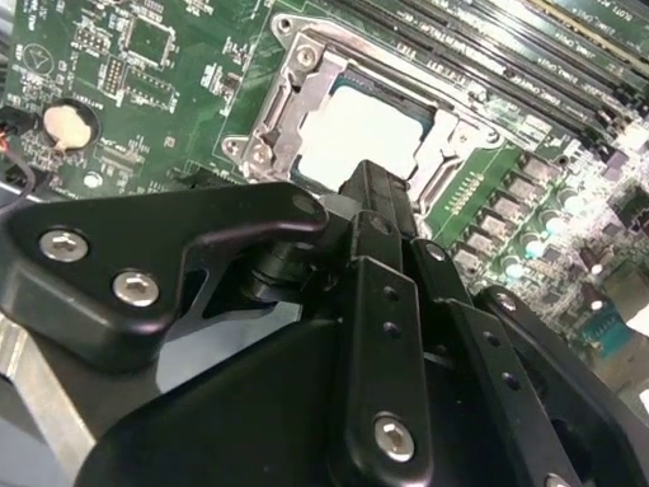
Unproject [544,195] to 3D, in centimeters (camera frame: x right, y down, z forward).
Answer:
(9.7, -2.1, 21.7)

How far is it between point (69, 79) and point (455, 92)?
15.9 cm

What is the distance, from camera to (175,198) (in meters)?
0.09

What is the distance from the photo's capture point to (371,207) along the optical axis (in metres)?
0.13

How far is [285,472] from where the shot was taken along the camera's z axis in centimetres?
6.2

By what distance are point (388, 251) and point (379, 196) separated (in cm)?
3.0

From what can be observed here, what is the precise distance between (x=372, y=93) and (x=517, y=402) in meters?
0.14

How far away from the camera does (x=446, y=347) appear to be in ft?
0.32

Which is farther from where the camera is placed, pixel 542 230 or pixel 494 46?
pixel 542 230

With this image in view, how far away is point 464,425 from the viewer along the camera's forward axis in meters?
0.08

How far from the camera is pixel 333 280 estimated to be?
0.11 metres

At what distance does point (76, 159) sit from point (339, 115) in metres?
0.12

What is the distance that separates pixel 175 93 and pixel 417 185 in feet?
0.36

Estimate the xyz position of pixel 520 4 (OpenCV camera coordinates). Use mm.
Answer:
(71, -86, 174)

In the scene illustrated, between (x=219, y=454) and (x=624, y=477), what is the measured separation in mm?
67

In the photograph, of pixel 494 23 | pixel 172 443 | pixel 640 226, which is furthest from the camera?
pixel 640 226

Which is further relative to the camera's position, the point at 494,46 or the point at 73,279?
the point at 494,46

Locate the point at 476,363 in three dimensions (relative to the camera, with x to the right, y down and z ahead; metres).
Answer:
(0.026, 0.020, 0.086)

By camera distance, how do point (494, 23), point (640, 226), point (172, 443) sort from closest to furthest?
point (172, 443) < point (494, 23) < point (640, 226)

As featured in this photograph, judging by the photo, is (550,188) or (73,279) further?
(550,188)

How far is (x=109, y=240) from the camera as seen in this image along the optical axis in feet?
0.25

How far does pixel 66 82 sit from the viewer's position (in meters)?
0.21

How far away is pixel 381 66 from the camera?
19.0 cm
